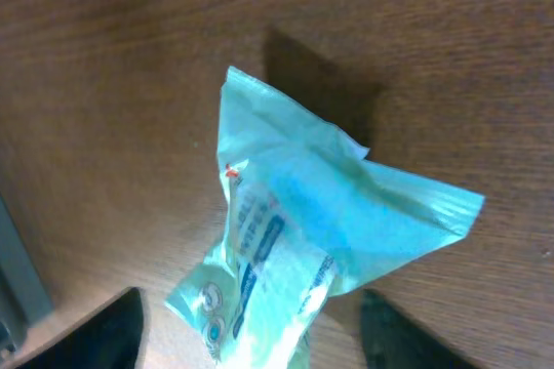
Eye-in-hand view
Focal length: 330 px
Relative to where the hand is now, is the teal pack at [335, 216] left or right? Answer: Right
